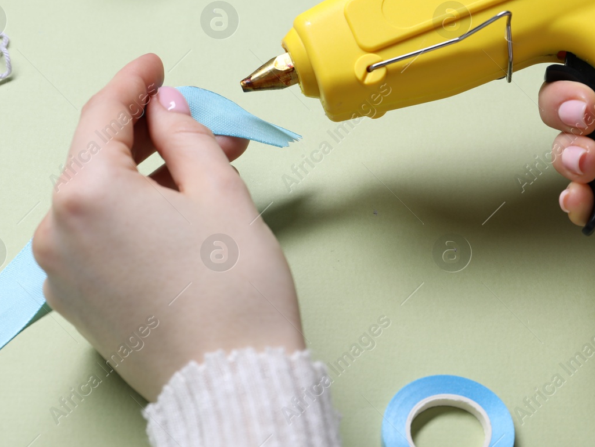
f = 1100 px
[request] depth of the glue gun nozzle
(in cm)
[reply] About 40.2 centimeters.
